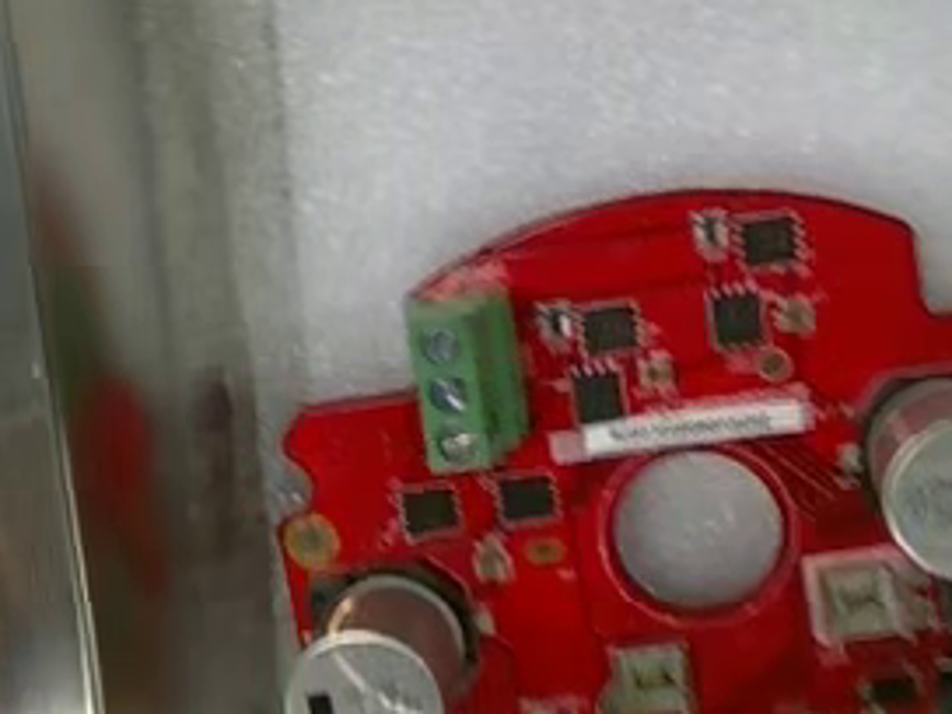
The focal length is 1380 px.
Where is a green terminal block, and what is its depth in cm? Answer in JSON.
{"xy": [470, 379], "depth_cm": 14.2}
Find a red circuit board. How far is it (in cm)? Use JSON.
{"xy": [838, 309], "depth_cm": 14.6}
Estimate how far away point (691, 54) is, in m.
0.14
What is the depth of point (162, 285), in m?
0.14
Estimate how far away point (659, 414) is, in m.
0.15
